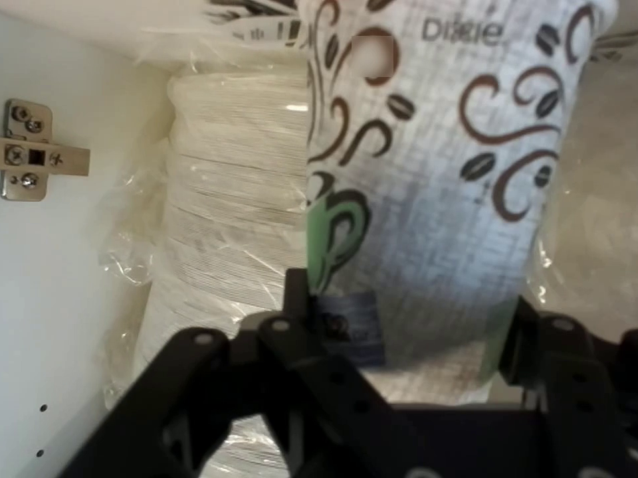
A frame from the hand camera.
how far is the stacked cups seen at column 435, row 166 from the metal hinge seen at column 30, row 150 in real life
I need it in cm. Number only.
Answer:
23.7
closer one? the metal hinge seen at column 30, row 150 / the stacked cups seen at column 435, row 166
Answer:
stacked cups
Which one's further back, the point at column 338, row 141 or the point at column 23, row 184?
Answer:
point at column 23, row 184
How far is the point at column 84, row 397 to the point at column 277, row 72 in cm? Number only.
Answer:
25.6
